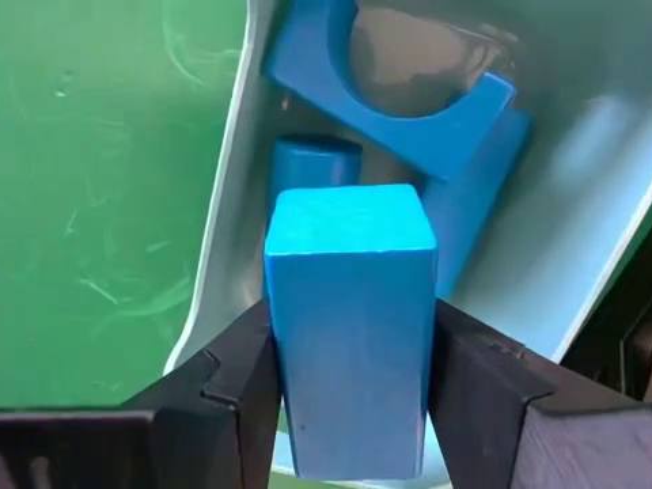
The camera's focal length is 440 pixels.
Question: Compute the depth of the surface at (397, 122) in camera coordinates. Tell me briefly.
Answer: Close to 12.1cm.

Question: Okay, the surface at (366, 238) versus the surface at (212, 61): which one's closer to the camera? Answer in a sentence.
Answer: I'd say the surface at (366, 238).

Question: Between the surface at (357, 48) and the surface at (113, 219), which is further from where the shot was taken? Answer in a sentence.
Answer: That would be the surface at (113, 219).

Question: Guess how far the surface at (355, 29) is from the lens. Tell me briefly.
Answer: About 14.2cm from the camera.

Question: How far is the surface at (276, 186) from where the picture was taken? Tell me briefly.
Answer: Roughly 14.3cm from the viewpoint.

